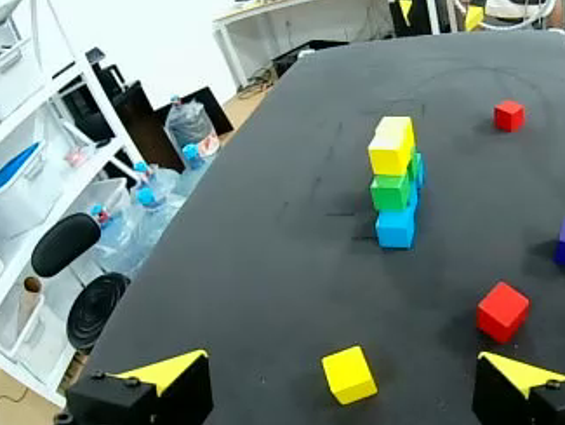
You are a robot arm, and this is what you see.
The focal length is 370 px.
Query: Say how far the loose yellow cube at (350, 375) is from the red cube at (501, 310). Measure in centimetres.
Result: I get 12.2cm.
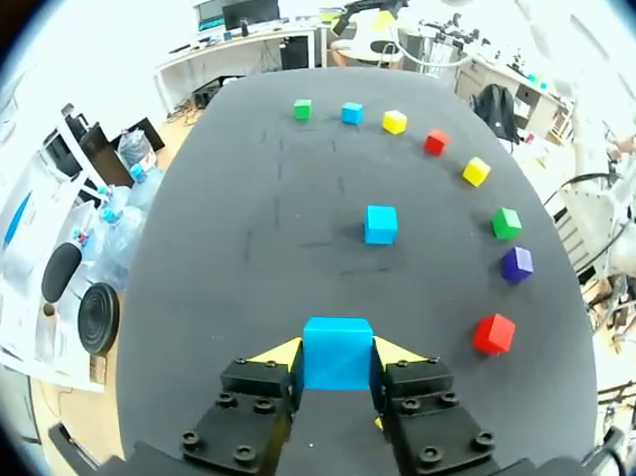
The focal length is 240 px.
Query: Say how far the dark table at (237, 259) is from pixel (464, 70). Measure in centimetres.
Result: I get 230.7cm.
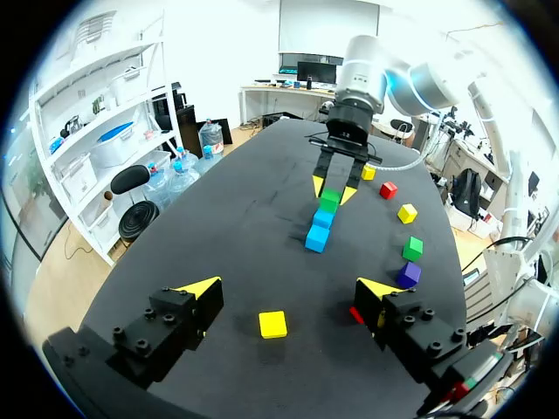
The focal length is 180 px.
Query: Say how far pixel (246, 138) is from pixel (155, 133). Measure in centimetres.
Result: I get 136.2cm.
